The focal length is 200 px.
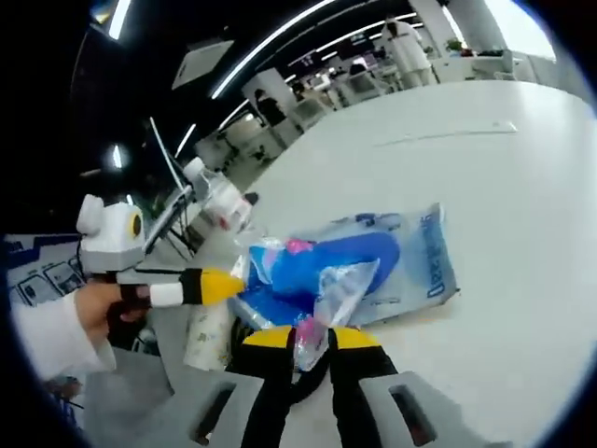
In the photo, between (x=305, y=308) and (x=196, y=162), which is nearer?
(x=305, y=308)

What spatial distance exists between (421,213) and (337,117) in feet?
2.56

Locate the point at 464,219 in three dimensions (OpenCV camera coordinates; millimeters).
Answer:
(157, -13, 153)

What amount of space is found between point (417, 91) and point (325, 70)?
2941 millimetres

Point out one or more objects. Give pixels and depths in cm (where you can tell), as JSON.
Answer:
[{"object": "long pale strip", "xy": [457, 133], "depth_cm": 24.5}, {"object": "water bottle", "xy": [219, 201]}, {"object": "paper cup", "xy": [207, 336], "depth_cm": 16.6}, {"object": "blue plastic bag", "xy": [364, 266], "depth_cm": 16.1}]

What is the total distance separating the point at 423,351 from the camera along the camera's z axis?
10.5 centimetres

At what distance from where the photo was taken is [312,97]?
6.909 ft

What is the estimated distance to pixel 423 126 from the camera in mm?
324

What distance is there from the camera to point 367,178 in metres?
0.30

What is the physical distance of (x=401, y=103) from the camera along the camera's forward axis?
510 millimetres

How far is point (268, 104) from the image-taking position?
8.960ft

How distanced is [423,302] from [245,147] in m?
4.88

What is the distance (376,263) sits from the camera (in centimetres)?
16.5

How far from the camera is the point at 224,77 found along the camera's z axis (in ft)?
9.88

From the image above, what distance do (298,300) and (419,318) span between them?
100 millimetres

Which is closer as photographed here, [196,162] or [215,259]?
[196,162]

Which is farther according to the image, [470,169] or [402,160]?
[402,160]

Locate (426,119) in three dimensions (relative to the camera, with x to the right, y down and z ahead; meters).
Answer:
(0.272, -0.259, 0.337)
